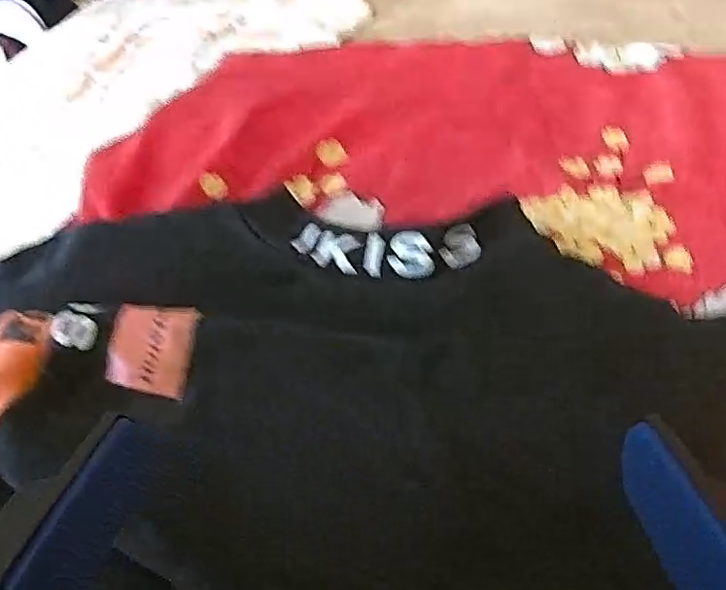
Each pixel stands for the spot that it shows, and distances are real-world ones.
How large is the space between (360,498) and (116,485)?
0.120 metres

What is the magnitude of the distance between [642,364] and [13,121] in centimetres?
70.0

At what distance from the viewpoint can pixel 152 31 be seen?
29.21 inches

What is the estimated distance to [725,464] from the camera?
0.173m

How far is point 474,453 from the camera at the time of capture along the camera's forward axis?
20.9cm

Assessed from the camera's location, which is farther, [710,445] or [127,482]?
[710,445]

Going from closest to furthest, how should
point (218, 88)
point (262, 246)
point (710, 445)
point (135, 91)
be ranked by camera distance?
point (710, 445) → point (262, 246) → point (218, 88) → point (135, 91)

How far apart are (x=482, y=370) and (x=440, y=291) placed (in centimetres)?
5.0

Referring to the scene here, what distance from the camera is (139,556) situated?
0.200m

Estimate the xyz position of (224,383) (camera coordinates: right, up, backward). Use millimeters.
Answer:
(-60, -38, -250)

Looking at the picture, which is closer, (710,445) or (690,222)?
(710,445)

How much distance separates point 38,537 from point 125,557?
5.86 inches

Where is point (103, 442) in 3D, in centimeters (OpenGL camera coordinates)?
(-4.7, -2.7, -9.9)

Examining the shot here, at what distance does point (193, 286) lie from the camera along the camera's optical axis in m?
0.299

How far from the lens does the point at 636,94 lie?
1.190 feet

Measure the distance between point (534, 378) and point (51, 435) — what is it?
0.202 meters

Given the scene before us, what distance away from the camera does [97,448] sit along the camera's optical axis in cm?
9.7

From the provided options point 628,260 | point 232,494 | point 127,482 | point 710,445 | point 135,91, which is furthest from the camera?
point 135,91

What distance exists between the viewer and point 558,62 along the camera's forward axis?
1.354 ft

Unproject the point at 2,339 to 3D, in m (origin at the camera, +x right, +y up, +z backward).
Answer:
(-0.191, -0.026, -0.274)

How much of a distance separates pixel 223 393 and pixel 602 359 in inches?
6.17

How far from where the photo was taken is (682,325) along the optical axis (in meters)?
0.225

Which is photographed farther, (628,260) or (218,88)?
(218,88)
